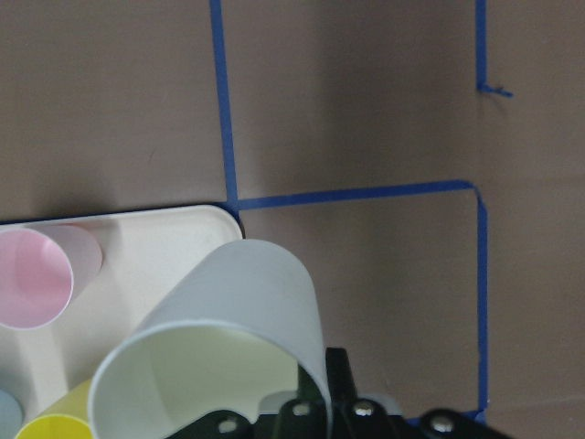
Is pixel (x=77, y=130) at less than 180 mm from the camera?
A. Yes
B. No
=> B
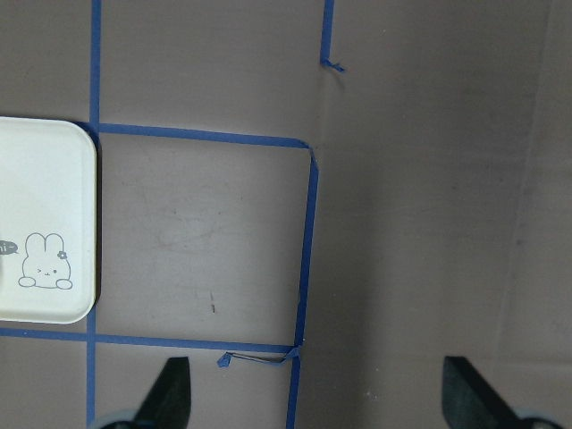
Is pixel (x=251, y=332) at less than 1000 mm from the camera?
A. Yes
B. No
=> A
